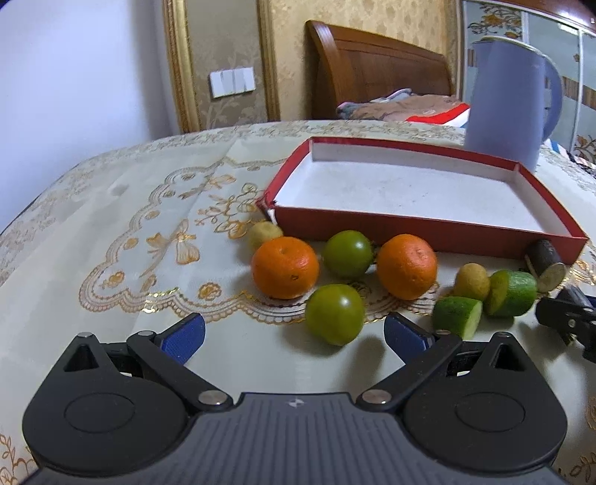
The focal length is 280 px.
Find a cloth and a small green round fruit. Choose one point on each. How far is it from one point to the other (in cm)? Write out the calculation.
Cloth: at (135, 241), depth ≈ 24.9 cm
Small green round fruit: at (334, 315), depth ≈ 14.3 cm
Gap in the image plane ≈ 18.7 cm
Depth gap = 24.9 − 14.3 = 10.6 cm
Total distance = √(gap in the image plane² + depth gap²) = √(18.7² + 10.6²) = 21.5 cm
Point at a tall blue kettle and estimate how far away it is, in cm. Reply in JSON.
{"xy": [507, 125], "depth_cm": 30.9}
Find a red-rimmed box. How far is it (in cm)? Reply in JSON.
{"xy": [468, 202], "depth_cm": 27.0}
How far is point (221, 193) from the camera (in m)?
0.310
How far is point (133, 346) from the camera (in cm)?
7.9
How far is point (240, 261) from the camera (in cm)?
21.8
